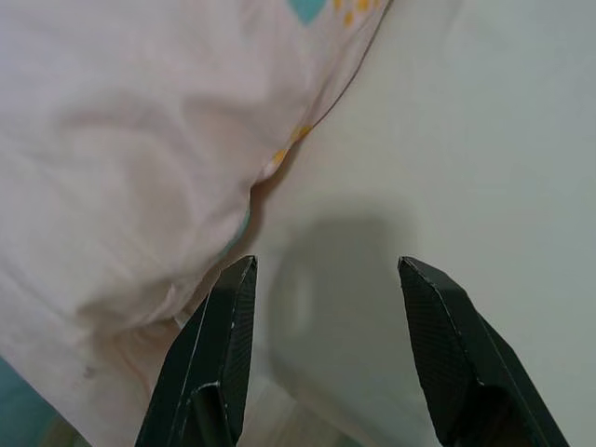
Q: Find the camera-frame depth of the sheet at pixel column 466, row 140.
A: Seen from the camera, the sheet at pixel column 466, row 140 lies at a depth of 7.8 inches.
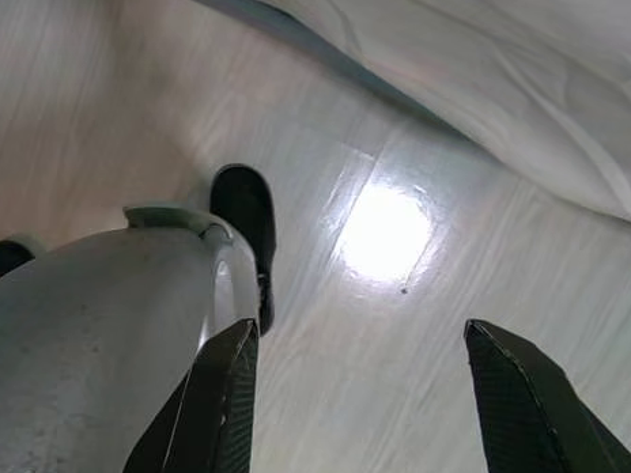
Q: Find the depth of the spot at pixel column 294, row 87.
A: Seen from the camera, the spot at pixel column 294, row 87 lies at a depth of 24.5 inches.
